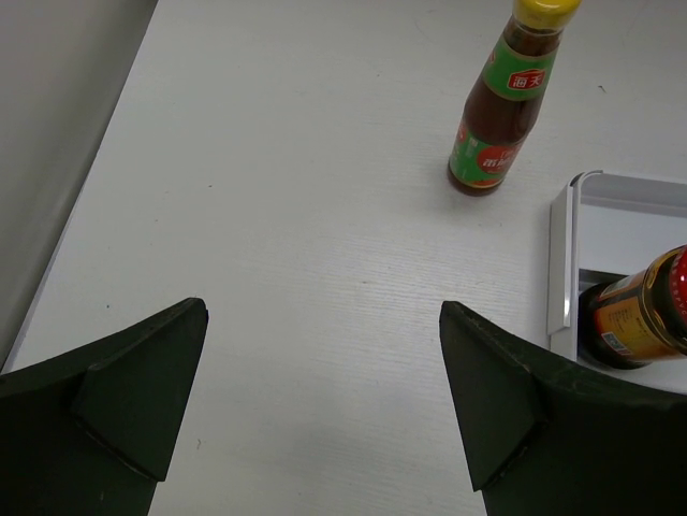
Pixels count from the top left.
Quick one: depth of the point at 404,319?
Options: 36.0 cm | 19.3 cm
36.0 cm

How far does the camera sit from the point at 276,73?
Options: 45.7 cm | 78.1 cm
45.7 cm

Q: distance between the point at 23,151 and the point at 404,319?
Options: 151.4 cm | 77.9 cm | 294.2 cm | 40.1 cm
40.1 cm

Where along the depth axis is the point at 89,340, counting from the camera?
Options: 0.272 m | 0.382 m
0.382 m

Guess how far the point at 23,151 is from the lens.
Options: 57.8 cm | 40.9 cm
40.9 cm

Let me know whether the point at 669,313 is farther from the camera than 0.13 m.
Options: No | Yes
Yes

